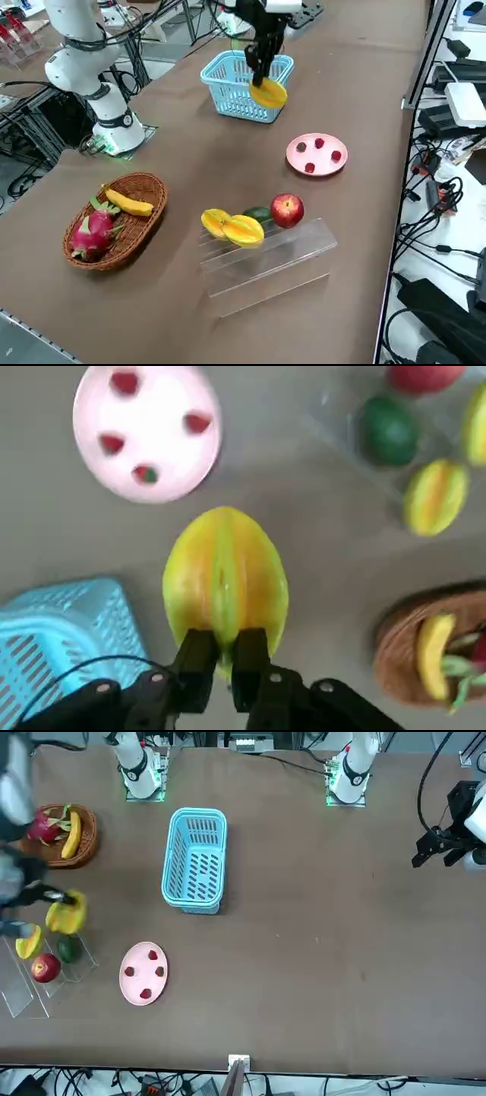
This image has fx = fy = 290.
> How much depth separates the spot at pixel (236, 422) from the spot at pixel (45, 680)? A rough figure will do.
4 in
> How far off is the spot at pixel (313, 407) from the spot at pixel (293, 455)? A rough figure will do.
3 in
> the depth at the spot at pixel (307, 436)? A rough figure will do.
17 in
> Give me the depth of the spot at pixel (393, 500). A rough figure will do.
19 in
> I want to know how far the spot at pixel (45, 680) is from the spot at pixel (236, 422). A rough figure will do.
22 in
